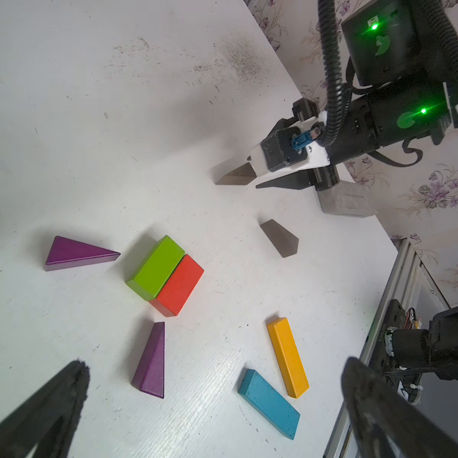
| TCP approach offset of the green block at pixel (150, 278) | 15.2 cm |
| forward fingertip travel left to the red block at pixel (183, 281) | 16.5 cm |
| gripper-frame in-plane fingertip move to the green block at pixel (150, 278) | 6.8 cm to the left, 7.7 cm down |
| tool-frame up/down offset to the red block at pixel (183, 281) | 9.1 cm down |
